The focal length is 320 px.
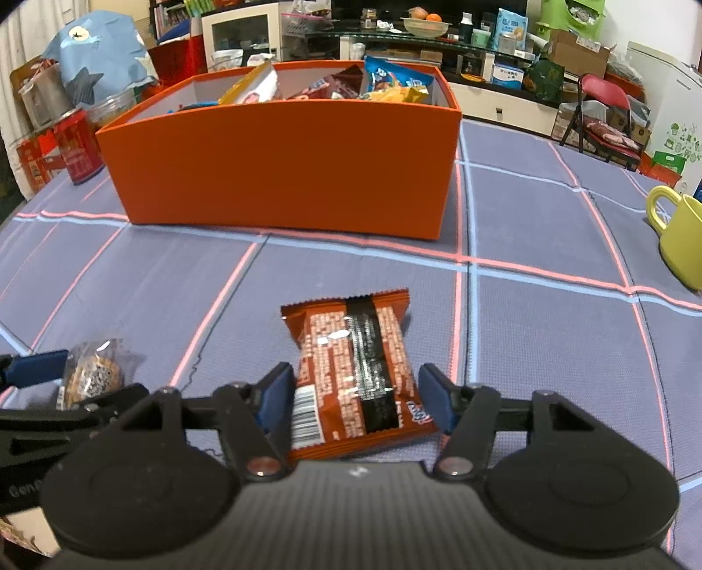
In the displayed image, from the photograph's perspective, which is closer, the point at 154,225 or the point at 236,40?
the point at 154,225

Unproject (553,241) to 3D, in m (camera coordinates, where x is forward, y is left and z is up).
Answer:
(0.250, -0.168, 0.044)

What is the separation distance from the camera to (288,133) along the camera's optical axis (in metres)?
0.179

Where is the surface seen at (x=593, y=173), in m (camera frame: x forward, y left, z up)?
(0.365, -0.336, 0.172)

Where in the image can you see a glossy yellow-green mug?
(678, 237)

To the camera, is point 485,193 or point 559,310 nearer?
point 559,310

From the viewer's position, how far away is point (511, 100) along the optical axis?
118.4 cm

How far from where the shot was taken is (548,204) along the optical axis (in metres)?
0.291

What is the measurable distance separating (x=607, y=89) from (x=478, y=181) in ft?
4.457

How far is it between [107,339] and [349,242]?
19.1cm

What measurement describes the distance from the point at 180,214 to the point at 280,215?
0.312 feet

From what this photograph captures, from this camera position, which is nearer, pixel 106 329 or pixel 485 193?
pixel 106 329

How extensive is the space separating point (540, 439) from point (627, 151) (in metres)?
1.461

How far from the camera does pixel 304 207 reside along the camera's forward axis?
223 millimetres

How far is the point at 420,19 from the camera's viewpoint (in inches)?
44.05

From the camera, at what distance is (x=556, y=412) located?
0.248 feet

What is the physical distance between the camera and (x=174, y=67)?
1291 millimetres

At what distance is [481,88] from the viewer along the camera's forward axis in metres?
1.184
